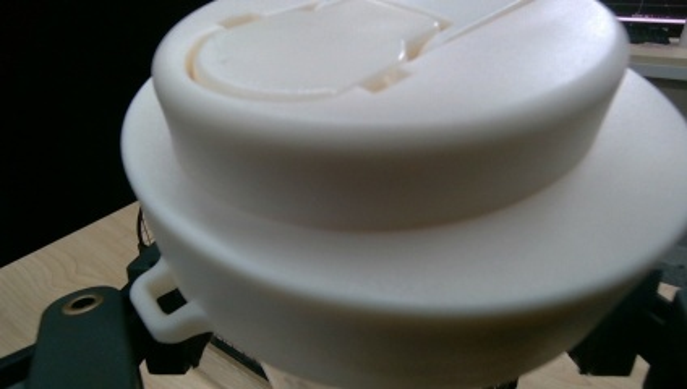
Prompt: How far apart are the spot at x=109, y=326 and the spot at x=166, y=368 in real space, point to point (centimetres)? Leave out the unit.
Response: 2.0

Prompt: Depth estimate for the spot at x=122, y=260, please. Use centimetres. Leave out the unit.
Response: 45.2

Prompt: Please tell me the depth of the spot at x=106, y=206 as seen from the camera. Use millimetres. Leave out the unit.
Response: 933

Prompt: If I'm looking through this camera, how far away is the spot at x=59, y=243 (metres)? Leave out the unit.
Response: 0.479

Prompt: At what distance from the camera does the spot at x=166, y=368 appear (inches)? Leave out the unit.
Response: 3.2

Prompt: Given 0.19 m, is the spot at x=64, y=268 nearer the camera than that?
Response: no

